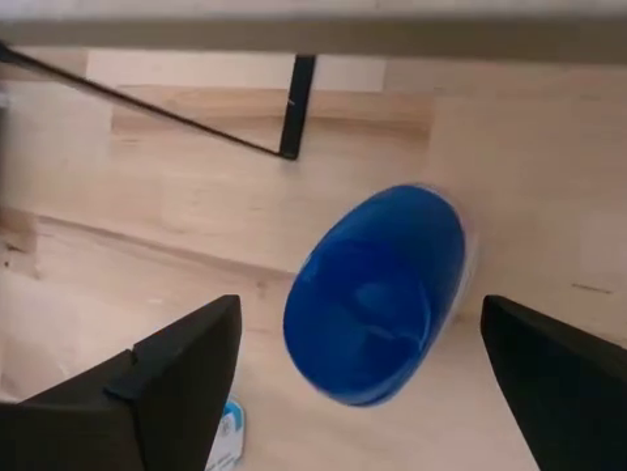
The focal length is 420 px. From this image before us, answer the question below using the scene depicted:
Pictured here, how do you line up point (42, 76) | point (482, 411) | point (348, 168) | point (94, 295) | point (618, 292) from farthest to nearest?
1. point (42, 76)
2. point (94, 295)
3. point (348, 168)
4. point (482, 411)
5. point (618, 292)

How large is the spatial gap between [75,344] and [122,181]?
11.8cm

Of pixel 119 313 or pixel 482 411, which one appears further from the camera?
pixel 119 313

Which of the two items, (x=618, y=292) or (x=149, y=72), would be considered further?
(x=149, y=72)

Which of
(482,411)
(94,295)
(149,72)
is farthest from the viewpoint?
(94,295)

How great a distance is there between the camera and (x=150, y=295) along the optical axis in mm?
262

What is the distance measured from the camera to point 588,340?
0.076 meters

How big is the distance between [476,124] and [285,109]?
0.095 m

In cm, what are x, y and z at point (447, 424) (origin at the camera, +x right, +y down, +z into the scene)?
(6.0, 8.4, 18.6)

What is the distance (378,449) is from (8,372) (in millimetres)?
289

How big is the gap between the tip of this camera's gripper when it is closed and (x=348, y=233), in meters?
0.020

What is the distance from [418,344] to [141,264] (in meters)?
0.210

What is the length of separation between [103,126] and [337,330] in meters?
0.242

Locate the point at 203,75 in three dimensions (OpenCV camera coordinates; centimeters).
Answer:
(-6.3, -9.1, 24.4)

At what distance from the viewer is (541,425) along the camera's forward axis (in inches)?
3.17

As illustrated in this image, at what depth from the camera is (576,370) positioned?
0.070 meters

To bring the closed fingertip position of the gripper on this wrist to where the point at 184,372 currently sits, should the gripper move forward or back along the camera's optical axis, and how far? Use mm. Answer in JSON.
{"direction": "back", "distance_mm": 35}

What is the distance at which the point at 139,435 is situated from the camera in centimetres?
6.0

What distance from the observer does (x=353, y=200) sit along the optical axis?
8.09 inches

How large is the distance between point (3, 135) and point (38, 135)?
41mm

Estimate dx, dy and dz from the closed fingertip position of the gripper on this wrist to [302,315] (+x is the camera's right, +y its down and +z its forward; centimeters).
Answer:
(-1.6, 0.2, 0.3)

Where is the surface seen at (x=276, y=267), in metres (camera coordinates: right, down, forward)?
(-0.019, 0.017, 0.224)

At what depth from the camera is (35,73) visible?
0.308 metres

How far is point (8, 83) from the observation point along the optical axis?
32.0 cm

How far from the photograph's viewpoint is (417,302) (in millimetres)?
101

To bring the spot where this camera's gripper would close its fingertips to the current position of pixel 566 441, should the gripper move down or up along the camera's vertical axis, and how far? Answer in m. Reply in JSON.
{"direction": "down", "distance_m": 0.017}
